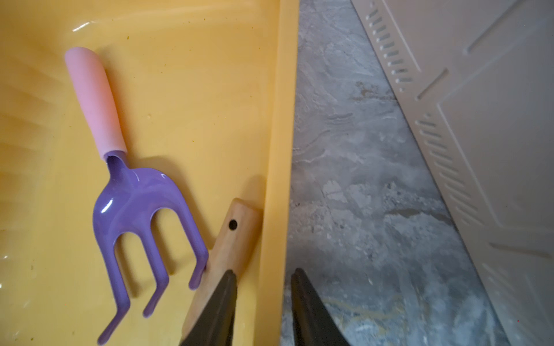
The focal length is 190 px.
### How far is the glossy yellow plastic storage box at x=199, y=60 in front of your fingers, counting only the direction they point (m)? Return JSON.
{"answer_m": 0.120}

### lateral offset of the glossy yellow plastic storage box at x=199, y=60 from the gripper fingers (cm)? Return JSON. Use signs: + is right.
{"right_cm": -5.7}

